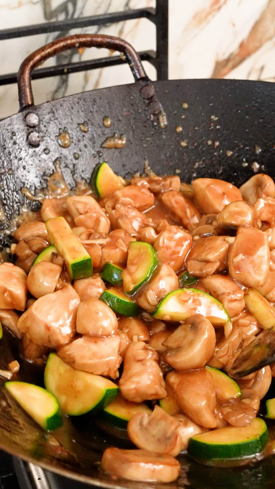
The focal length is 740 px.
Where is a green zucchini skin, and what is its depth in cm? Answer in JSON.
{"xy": [120, 303], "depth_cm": 52.3}
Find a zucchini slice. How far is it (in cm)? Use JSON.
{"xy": [229, 442], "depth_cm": 45.1}
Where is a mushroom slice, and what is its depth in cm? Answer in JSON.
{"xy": [140, 465], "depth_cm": 41.8}
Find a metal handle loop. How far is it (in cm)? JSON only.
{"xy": [69, 45], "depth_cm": 61.8}
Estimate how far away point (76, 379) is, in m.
0.480
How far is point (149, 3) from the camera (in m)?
0.787
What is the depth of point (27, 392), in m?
0.470
